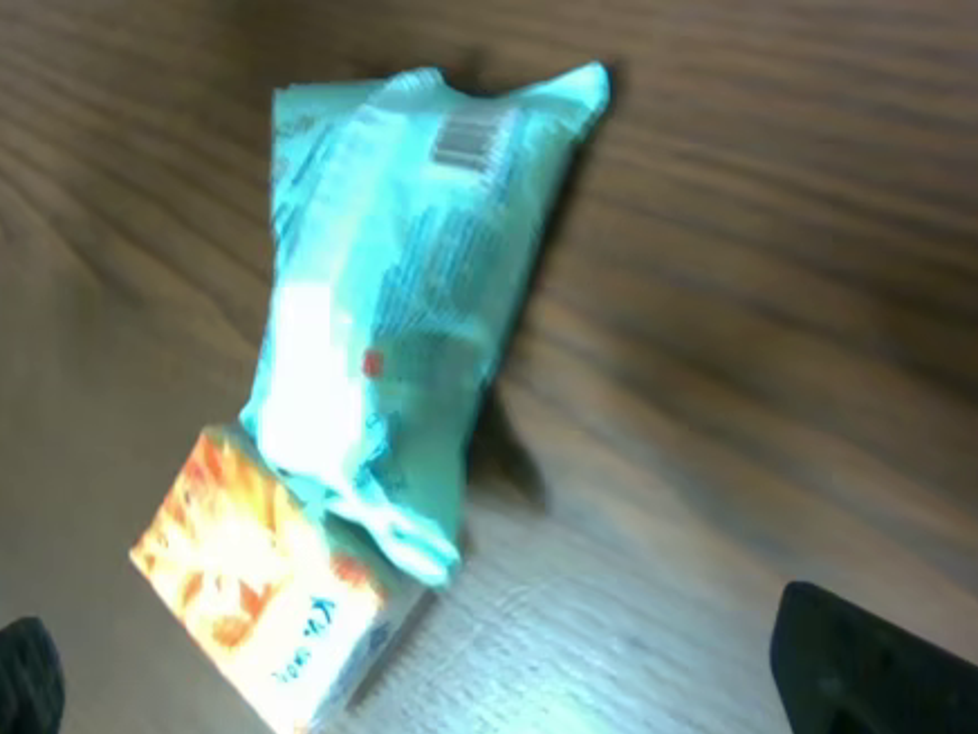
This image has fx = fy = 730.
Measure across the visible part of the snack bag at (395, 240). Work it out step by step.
Real size: about 10.5 cm
Edge pixels: (310, 503), (446, 84)
Apparent size = sqrt((446 - 310)^2 + (503 - 84)^2) = 441 px
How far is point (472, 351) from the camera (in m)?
0.17
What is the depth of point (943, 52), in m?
0.14
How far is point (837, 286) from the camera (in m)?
0.15
